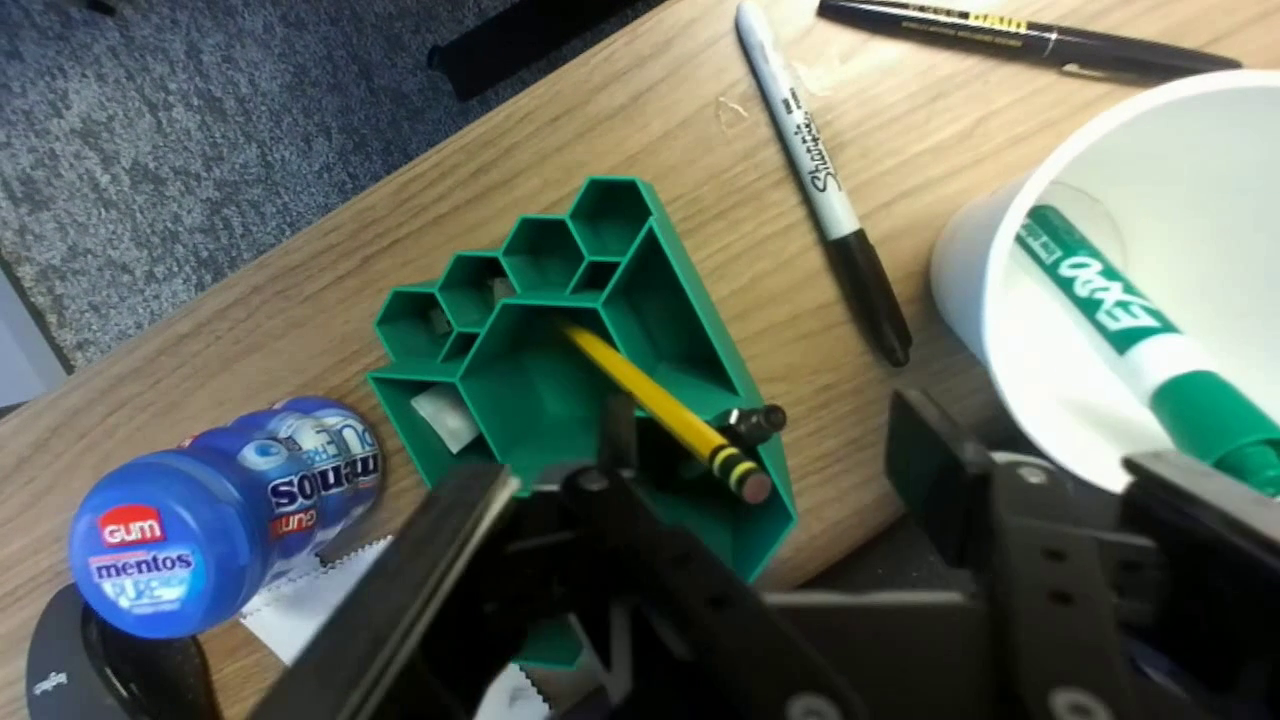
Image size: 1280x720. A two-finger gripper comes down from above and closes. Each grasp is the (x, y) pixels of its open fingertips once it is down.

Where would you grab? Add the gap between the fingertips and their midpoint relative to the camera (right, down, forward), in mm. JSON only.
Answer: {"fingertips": [[156, 415], [282, 618]], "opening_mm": 76, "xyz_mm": [-134, 50, 236]}

